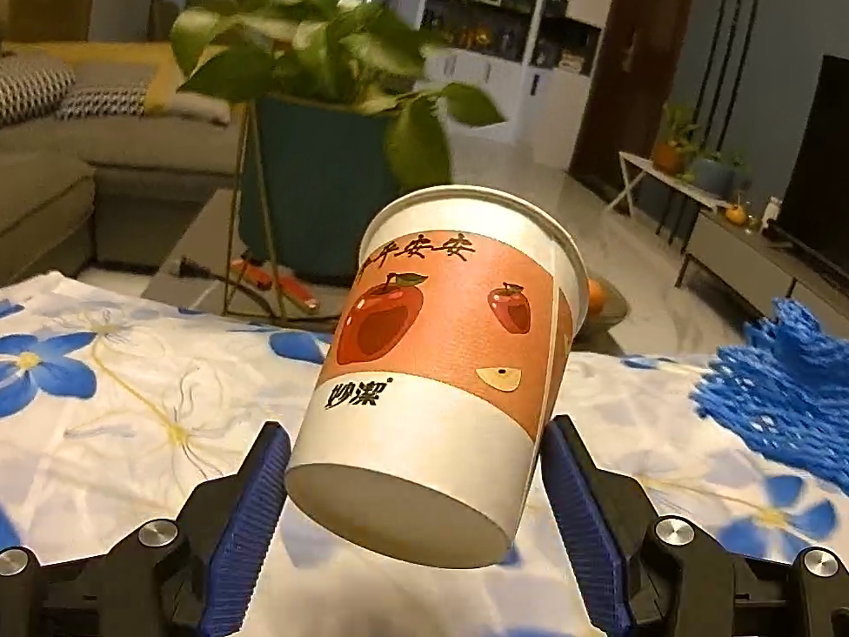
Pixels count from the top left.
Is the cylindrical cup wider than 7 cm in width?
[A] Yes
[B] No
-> [B]
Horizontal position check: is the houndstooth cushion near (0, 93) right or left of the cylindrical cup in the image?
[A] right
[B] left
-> [B]
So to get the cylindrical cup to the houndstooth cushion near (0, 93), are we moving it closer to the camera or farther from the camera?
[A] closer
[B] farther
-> [B]
